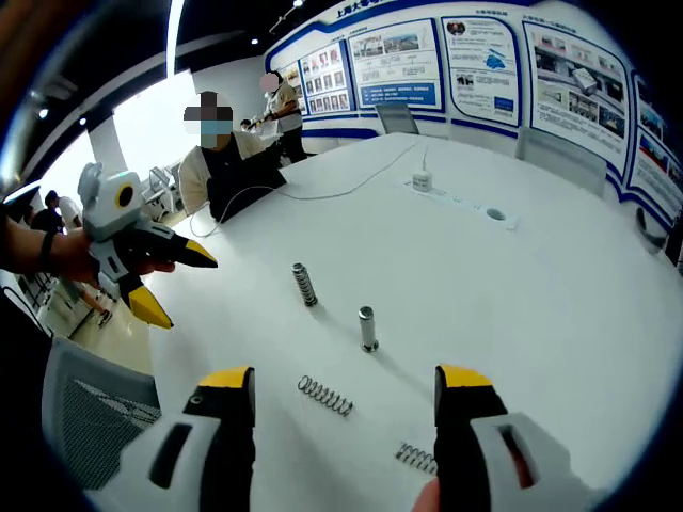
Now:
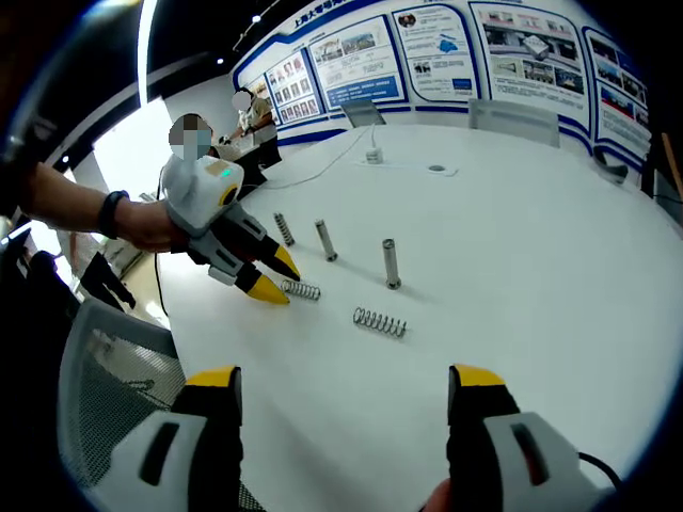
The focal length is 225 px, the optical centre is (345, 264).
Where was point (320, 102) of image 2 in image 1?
[352, 98]
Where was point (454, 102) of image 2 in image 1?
[492, 122]
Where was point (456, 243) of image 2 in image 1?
[523, 349]
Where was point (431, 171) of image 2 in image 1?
[490, 217]
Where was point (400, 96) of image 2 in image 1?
[437, 105]
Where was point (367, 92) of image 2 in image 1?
[403, 95]
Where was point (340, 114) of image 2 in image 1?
[372, 114]
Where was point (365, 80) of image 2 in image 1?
[403, 83]
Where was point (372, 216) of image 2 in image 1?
[426, 281]
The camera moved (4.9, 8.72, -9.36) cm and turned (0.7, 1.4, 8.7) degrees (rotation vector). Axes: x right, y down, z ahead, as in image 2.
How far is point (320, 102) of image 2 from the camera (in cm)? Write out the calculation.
Match in image 1: (352, 98)
Lens distortion: too large to triangulate
Estimated depth ~ 240.6 cm
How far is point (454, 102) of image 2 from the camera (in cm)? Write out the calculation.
Match in image 1: (492, 122)
Lens distortion: too large to triangulate
Estimated depth ~ 147.1 cm
